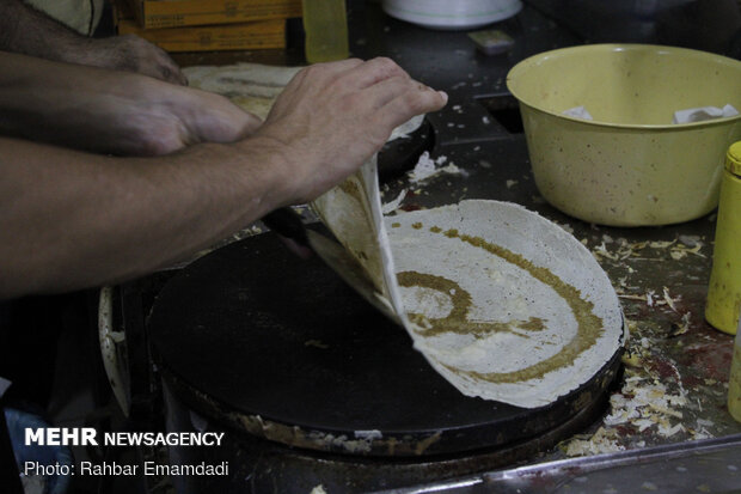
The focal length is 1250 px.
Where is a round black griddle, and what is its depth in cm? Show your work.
Pixel: (322, 363)
Edge pixels: (153, 309), (555, 427)
Apparent size = sqrt((555 - 153)**2 + (427 - 309)**2) = 419 px
Physical size ~ 33.6 cm
Distance = focal length * physical size / apparent size = 1250 * 33.6 / 419 = 100.2 cm
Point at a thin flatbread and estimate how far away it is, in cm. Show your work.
Pixel: (503, 302)
Edge pixels: (386, 223), (601, 366)
Apparent size = sqrt((601 - 386)**2 + (366 - 223)**2) = 258 px
Physical size ~ 22.6 cm
Distance = focal length * physical size / apparent size = 1250 * 22.6 / 258 = 109.5 cm
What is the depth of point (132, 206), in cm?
85.2
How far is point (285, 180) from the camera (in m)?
0.915
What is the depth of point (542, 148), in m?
1.245
